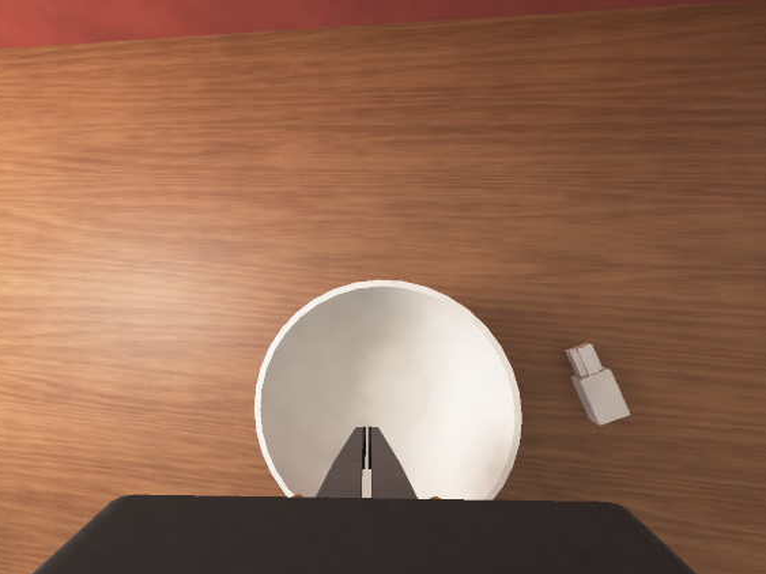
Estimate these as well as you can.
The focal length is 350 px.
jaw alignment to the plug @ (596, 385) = right 121 millimeters, then up 14 millimeters
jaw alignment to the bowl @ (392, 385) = right 15 millimeters, then up 5 millimeters
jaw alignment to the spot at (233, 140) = left 87 millimeters, then up 156 millimeters
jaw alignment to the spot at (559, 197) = right 108 millimeters, then up 114 millimeters
